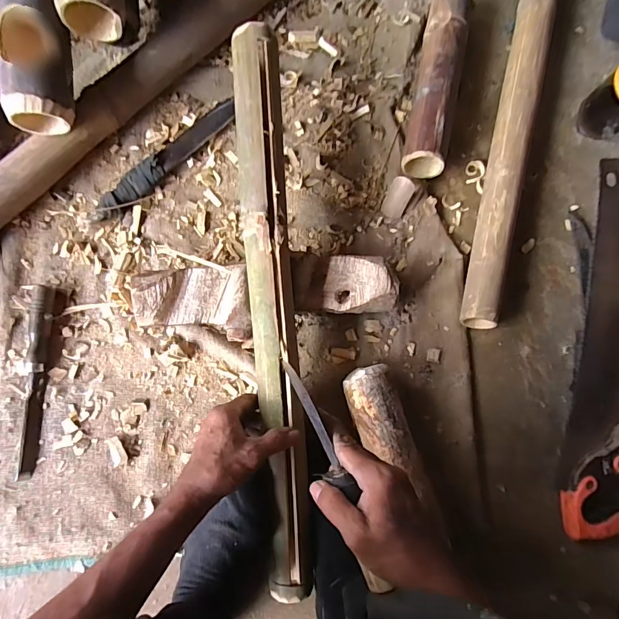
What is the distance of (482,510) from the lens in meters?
0.530

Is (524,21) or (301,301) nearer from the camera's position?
(301,301)

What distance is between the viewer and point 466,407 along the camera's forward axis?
55.0 cm

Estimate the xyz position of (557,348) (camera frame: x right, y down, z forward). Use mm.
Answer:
(349, 63, 590)

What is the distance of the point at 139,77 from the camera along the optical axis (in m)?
0.544

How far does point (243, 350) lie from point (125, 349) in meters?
0.155

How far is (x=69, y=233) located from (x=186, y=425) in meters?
0.297

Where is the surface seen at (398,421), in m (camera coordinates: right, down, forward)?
(0.108, 0.144, 0.491)

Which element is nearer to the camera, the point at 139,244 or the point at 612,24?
the point at 139,244

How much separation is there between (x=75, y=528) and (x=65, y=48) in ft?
1.837

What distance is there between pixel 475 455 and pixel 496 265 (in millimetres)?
254

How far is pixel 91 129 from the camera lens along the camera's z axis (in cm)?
52.3

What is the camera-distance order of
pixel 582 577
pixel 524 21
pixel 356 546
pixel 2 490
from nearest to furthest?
pixel 356 546
pixel 2 490
pixel 582 577
pixel 524 21

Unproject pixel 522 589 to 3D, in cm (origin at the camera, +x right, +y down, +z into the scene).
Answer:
(28.3, 37.9, 51.0)

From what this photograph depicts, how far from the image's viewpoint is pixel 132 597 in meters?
0.303

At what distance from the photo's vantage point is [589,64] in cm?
67.5

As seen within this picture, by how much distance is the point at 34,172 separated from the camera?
0.507 metres

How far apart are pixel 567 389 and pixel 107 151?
2.330 ft

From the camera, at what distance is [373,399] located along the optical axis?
48.8 cm

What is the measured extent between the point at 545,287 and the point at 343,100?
1.289 feet

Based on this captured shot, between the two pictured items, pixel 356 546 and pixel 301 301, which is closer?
pixel 356 546

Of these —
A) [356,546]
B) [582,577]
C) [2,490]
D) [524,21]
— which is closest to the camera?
[356,546]

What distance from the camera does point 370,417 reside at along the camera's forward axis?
48.8 centimetres
